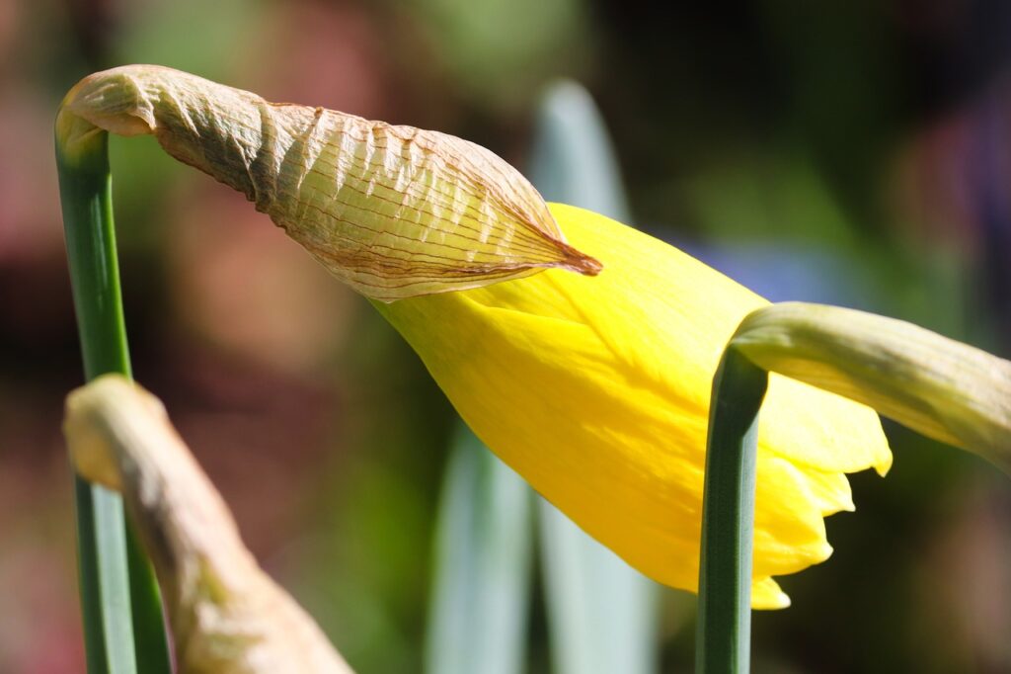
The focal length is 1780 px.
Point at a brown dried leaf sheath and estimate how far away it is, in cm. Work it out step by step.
Position in the image: (346, 183)
Endpoints: (75, 86), (596, 272)
Size in the image = √((596 − 75)² + (272 − 86)²) = 553 px
True size ≈ 4.9 cm
Distance = focal length × true size ÷ size in the image = 1780 × 4.9 ÷ 553 = 15.8 cm
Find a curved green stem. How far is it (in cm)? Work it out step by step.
Position in the image: (729, 519)
Endpoints: (720, 671), (738, 352)
Size in the image = √((738 − 720)² + (671 − 352)²) = 320 px
True size ≈ 2.6 cm
Distance = focal length × true size ÷ size in the image = 1780 × 2.6 ÷ 320 = 14.5 cm
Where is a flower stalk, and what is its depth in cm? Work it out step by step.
Position in the image: (104, 350)
Endpoints: (80, 120), (124, 670)
Size in the image = √((124 − 80)² + (670 − 120)²) = 552 px
True size ≈ 5.2 cm
Distance = focal length × true size ÷ size in the image = 1780 × 5.2 ÷ 552 = 16.8 cm
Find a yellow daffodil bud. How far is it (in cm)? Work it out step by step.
Position in the image: (524, 333)
Endpoints: (107, 72), (822, 515)
Size in the image = √((822 − 107)² + (515 − 72)²) = 841 px
True size ≈ 7.9 cm
Distance = focal length × true size ÷ size in the image = 1780 × 7.9 ÷ 841 = 16.7 cm
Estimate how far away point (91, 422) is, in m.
0.127
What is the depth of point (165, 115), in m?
0.157
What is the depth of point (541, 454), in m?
0.169
